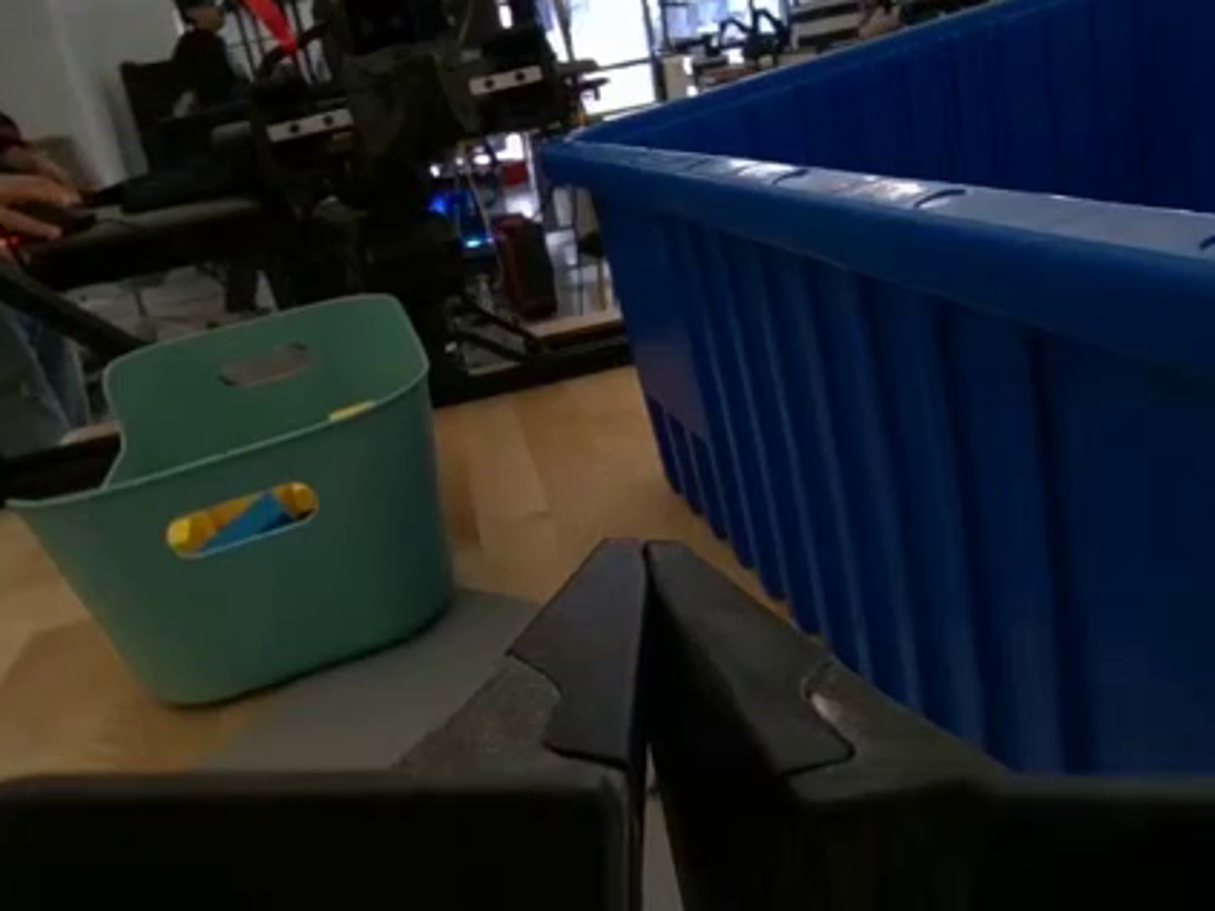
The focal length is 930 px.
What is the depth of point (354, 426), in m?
0.39
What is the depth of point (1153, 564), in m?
0.16
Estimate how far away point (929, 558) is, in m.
0.24
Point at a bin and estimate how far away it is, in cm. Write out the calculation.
Position in the image: (225, 619)
Endpoints: (57, 564), (433, 446)
Size in the image = √((433 - 57)² + (564 - 446)²) = 394 px
True size ≈ 16.1 cm
Depth = focal length · true size / size in the image = 930 · 16.1 / 394 = 38.0 cm
